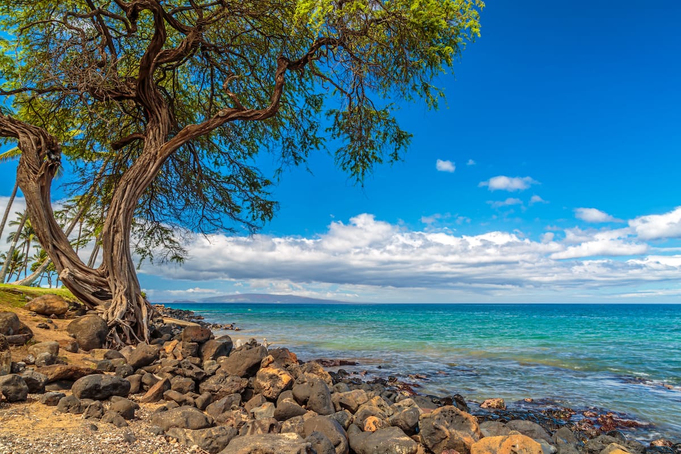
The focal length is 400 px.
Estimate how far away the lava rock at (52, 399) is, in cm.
522.3
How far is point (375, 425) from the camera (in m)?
5.762
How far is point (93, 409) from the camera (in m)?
5.109
